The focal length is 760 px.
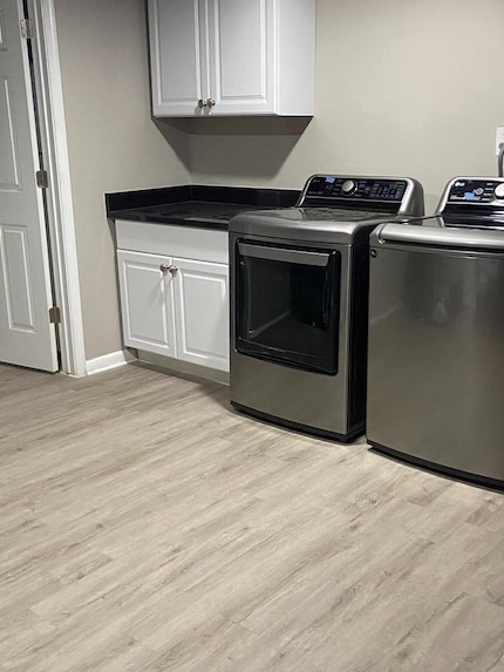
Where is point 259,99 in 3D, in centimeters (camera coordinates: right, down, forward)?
(4, -119, 377)

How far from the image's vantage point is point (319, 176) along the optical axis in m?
3.82

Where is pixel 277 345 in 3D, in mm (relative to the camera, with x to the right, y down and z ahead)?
(111, 41, 3357)

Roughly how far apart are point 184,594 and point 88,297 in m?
2.31

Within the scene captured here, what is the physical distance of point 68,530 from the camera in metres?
2.63

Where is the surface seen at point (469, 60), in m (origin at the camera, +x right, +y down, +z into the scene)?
(0.97, -1.22, 3.33)

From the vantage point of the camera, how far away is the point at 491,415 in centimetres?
272

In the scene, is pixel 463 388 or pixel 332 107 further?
pixel 332 107

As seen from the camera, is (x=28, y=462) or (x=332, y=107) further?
(x=332, y=107)

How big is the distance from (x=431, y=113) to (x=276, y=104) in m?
0.76

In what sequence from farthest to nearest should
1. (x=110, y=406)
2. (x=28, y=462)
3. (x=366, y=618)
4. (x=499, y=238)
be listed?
(x=110, y=406) > (x=28, y=462) > (x=499, y=238) > (x=366, y=618)

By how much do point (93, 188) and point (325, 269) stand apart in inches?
65.4

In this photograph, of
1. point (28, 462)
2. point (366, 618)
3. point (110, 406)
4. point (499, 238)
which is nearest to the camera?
point (366, 618)

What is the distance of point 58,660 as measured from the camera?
1998mm

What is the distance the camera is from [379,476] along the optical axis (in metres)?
2.96

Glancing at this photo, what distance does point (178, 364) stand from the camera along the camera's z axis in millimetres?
4275

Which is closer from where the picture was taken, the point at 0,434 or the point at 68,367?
the point at 0,434

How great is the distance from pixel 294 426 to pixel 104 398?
1.07 meters

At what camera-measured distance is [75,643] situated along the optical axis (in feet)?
6.76

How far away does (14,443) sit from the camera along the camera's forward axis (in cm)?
336

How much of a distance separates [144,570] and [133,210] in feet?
7.86

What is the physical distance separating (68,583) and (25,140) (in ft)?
8.16

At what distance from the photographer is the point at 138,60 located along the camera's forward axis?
13.9 ft
